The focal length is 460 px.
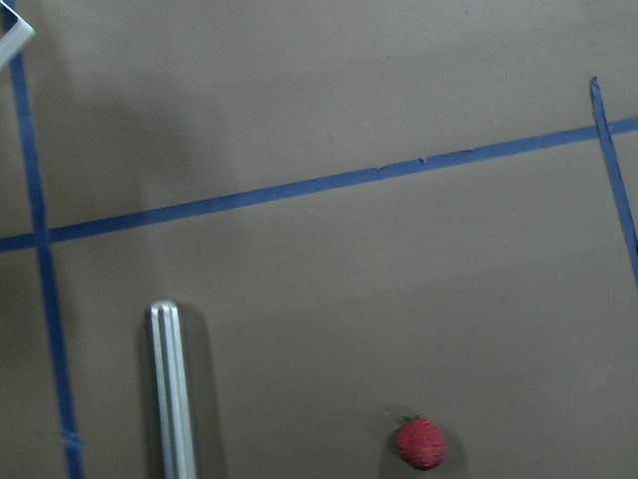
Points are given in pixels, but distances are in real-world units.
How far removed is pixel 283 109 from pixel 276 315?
5.65 inches

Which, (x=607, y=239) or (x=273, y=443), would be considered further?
(x=607, y=239)

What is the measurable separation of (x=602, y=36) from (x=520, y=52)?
0.064 m

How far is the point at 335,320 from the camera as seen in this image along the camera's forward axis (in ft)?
1.030

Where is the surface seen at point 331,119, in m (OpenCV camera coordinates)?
(0.008, -0.086, 0.326)

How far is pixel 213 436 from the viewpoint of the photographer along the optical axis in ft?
0.997

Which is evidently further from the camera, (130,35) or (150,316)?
(130,35)

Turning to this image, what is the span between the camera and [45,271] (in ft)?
1.017

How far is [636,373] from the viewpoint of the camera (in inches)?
12.50

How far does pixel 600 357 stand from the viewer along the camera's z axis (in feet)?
1.043

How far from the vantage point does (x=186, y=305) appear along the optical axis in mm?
311

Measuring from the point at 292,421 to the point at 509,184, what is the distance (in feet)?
0.726

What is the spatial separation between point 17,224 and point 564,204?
37.7cm

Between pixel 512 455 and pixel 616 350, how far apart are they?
4.01 inches

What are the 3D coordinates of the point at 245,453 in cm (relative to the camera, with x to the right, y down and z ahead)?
(-4.8, 13.8, 30.4)

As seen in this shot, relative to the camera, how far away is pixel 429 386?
1.024 ft

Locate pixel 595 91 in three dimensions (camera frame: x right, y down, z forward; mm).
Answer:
(201, -110, 335)

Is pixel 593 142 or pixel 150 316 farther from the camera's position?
pixel 593 142

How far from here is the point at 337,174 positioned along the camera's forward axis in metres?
0.323

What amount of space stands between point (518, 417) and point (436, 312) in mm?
89

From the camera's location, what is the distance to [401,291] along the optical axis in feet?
1.041
